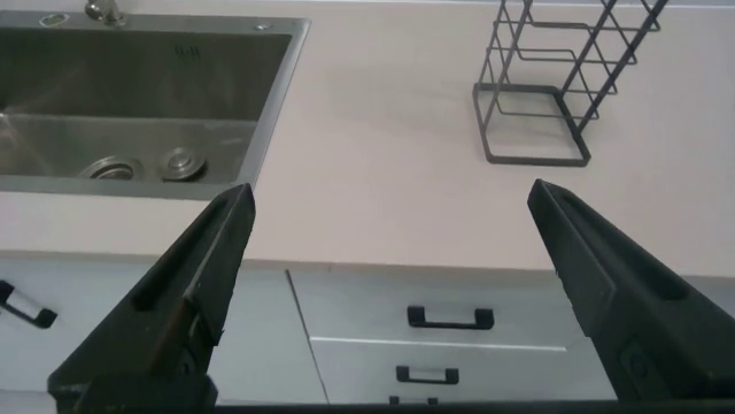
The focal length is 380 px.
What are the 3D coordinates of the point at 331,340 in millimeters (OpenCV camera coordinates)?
(-48, 186, 538)

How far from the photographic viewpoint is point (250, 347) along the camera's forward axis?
584mm

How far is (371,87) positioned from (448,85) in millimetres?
110

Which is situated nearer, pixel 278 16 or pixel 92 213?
pixel 92 213

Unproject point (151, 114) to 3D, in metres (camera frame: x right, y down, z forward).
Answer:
(-0.432, -0.197, 0.751)

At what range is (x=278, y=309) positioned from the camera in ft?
1.489

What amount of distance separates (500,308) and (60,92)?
88.5 centimetres

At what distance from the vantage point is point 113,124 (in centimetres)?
74.9

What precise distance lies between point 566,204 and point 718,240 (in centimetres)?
38.2

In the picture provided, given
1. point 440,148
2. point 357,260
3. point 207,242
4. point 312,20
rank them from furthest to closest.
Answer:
point 312,20 → point 440,148 → point 357,260 → point 207,242

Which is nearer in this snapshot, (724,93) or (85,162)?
(724,93)

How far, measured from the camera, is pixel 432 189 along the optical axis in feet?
1.294

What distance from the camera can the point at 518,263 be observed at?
336mm

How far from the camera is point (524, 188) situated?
39.9 centimetres

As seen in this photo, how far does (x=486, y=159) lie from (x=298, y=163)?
0.214 meters

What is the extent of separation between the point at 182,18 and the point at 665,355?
80.5cm

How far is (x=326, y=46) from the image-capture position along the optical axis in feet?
1.967

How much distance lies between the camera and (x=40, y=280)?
1.350 feet

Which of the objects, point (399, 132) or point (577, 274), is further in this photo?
point (399, 132)

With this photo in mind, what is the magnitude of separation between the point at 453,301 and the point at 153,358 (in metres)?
0.389

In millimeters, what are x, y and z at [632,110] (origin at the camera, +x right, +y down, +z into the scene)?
(365, -137, 500)

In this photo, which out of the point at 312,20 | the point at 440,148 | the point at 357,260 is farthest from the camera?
the point at 312,20

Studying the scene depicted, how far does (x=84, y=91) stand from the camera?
2.373ft
